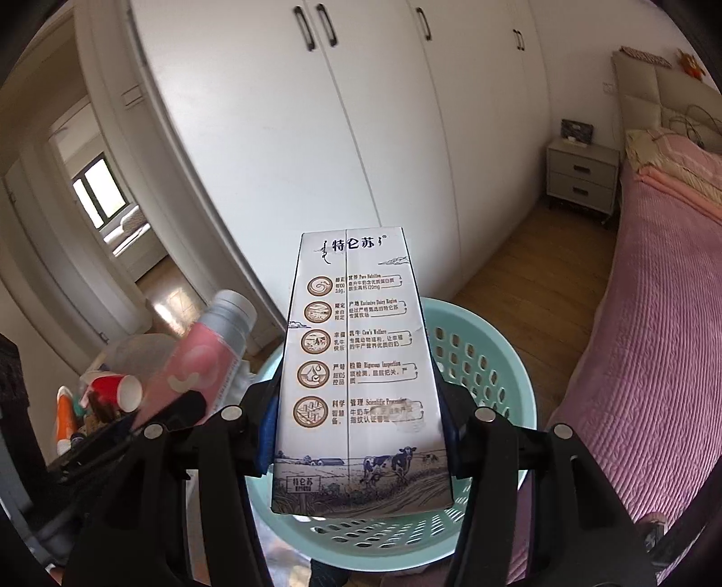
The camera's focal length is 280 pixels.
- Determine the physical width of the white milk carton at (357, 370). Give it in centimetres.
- I'd say 5.0 centimetres.
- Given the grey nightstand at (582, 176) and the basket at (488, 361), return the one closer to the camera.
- The basket is in front.
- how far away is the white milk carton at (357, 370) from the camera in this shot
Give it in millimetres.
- It's roughly 89 millimetres from the lens.
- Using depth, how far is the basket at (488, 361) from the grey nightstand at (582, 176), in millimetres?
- About 1613 millimetres.
